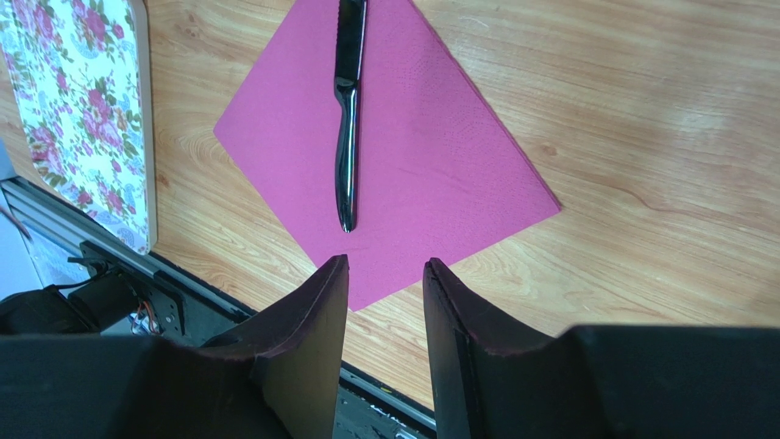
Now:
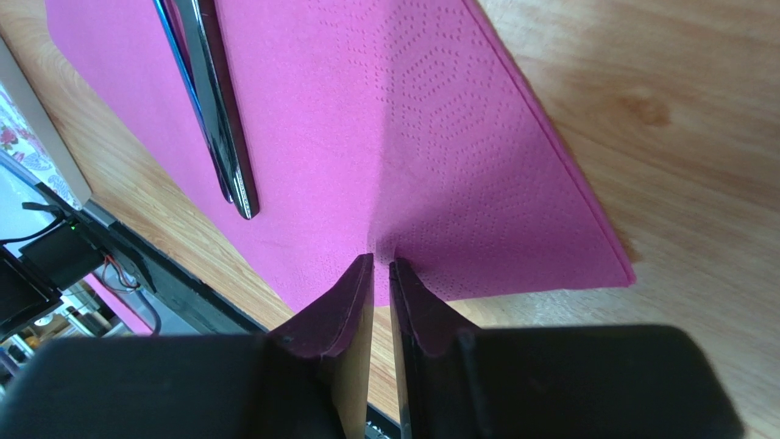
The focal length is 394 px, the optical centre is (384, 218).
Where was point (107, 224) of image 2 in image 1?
[152, 272]
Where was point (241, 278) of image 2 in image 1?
hidden
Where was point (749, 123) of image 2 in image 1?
[579, 152]
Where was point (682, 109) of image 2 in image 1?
[560, 149]
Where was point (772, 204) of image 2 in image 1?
[592, 180]
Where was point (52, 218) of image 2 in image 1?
[95, 270]
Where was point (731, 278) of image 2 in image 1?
[588, 214]
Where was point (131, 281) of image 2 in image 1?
[155, 328]
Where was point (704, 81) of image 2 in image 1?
[564, 139]
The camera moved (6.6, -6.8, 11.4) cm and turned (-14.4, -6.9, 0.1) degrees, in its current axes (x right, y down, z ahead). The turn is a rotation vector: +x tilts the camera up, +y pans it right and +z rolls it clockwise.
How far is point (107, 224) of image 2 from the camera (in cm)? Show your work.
Same point in image 1: (152, 272)
Lens distortion: small
Without the rotation = (152, 272) rotated by (14.4, 6.9, -0.1) degrees = (213, 172)
Shift in x = 213 - 107 = 106 px
Pixels from centre = 213 - 384 = -171 px
Depth = (focal length · move right - pixels from centre · move ahead) / shift = (394 · 6.6 - (-171) · 11.4) / 106 = (2600.4 - (-1949.4)) / 106 = 4549.8 / 106 = 42.9 cm
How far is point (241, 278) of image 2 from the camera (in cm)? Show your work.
Same point in image 1: hidden, so can't triangulate
Estimated depth ≈ 27.5 cm
